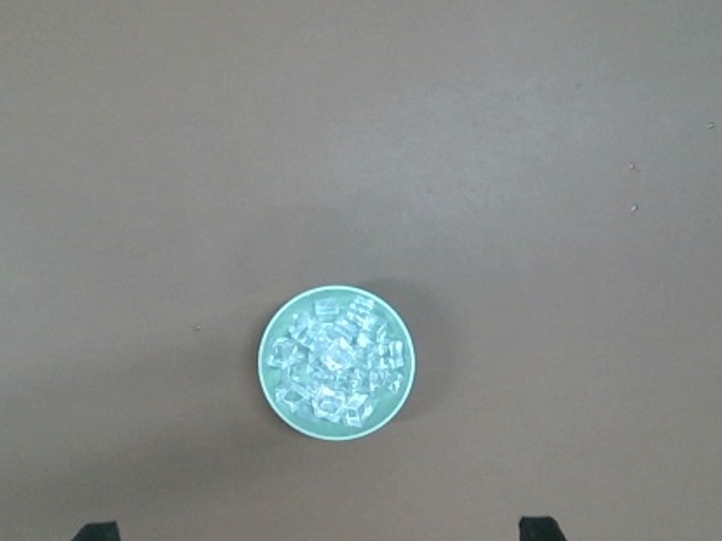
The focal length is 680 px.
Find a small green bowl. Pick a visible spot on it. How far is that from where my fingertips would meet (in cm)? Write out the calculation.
Where the fingertips would meet: at (322, 531), depth ≈ 16.4 cm
Small green bowl: at (388, 405), depth ≈ 58.8 cm
Forward = object depth − fingertip depth = 58.8 − 16.4 = 42.4 cm
Right of the fingertips ≈ 2.9 cm
Down from the fingertips ≈ 4.5 cm
Straight-line distance = √(forward² + right² + down²) = √(42.4² + 2.9² + 4.5²) = 42.7 cm
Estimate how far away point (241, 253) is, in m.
0.623
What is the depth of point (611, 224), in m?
0.622
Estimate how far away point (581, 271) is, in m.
0.626
